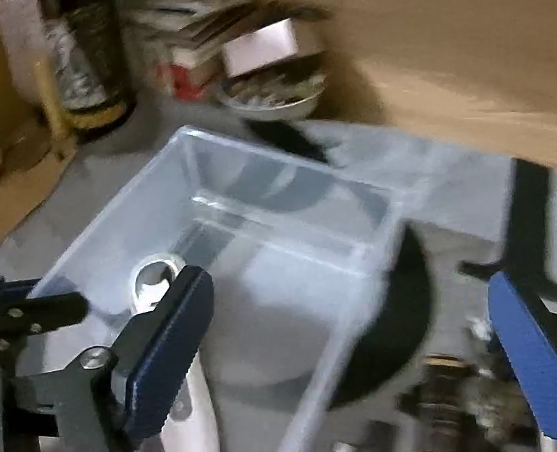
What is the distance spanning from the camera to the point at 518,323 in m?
0.090

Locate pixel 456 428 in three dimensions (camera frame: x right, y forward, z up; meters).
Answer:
(0.092, 0.197, -0.116)

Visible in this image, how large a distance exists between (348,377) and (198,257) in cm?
13.7

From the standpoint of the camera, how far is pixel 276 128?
0.373 metres

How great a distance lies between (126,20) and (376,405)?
36.9cm

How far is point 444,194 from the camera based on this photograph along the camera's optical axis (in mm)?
327

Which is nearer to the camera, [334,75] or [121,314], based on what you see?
[121,314]

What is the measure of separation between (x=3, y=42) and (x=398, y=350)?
0.524 meters

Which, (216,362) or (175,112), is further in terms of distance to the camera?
(175,112)

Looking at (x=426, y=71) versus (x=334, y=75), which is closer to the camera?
(x=426, y=71)

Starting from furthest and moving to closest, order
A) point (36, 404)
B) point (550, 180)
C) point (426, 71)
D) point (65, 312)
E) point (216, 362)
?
point (426, 71) > point (550, 180) > point (216, 362) > point (65, 312) > point (36, 404)

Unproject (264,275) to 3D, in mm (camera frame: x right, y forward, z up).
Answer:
(-10, 290, -34)

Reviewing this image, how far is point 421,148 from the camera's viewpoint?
1.199ft

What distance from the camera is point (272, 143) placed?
0.365m

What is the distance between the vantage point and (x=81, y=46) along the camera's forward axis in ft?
0.991

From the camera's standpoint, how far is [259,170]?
0.904 ft

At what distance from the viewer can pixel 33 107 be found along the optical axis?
1.544 ft

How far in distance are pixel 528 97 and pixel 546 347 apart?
346 mm

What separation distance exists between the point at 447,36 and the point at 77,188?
0.374 meters

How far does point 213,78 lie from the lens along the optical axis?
39.2 cm

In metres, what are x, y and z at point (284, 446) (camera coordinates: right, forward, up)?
(-0.001, 0.210, -0.123)

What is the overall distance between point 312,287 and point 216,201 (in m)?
0.101

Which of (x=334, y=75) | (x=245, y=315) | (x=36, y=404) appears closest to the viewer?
(x=36, y=404)
